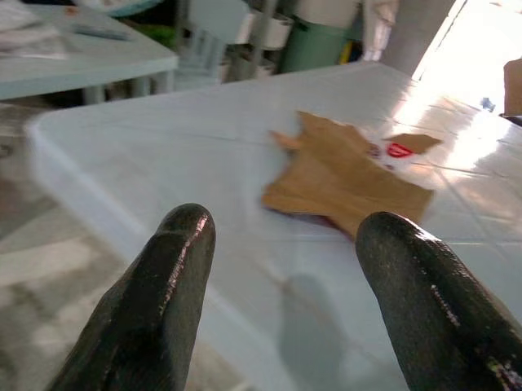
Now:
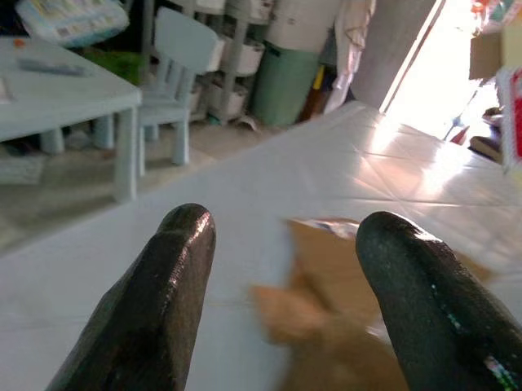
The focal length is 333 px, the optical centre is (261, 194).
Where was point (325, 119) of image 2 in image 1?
[342, 67]
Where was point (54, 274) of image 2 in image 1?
[146, 116]
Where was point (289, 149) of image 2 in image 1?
[306, 82]
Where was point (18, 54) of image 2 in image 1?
[70, 19]
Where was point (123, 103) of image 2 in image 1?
[161, 66]
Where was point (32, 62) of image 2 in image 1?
[82, 26]
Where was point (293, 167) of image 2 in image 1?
[308, 92]
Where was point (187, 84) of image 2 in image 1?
[217, 54]
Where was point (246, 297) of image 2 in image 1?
[267, 146]
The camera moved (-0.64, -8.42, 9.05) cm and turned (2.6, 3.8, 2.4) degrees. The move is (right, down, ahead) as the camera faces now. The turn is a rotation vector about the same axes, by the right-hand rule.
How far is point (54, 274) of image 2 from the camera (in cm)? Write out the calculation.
Match in image 1: (146, 116)
Lens distortion: small
Corrected for the turn = (146, 116) rotated by (-2.6, -3.8, -2.4) degrees = (119, 135)
Shift in y = 135 − 274 = -139 px
Pixels from centre = 135 − 194 = -59 px
Depth = (focal length × move down − pixels from centre × move ahead) ÷ shift = (333 × (-8.42) − (-59) × 9.05) ÷ (-139) = (-2803.86 − (-533.95)) ÷ (-139) = -2269.91 ÷ (-139) = 16.3 cm
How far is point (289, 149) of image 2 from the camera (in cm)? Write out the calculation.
Match in image 1: (306, 82)
Lens distortion: small
Corrected for the turn = (306, 82) rotated by (-2.6, -3.8, -2.4) degrees = (279, 98)
Shift in y = 98 − 149 = -51 px
Pixels from centre = 98 − 194 = -96 px
Depth = (focal length × move down − pixels from centre × move ahead) ÷ shift = (333 × (-8.42) − (-96) × 9.05) ÷ (-51) = (-2803.86 − (-868.8)) ÷ (-51) = -1935.06 ÷ (-51) = 37.9 cm
